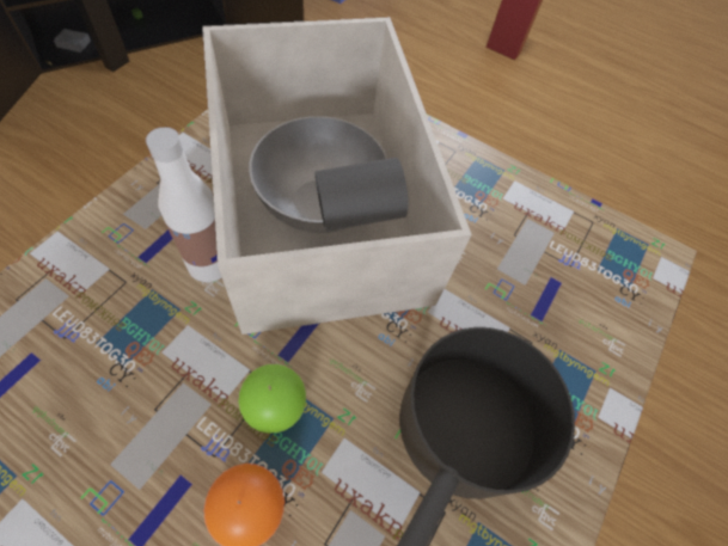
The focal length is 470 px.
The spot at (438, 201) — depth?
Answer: approximately 563 mm
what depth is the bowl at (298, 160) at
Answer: approximately 722 mm
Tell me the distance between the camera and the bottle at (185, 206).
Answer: approximately 504 mm
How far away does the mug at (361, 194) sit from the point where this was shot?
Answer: approximately 514 mm
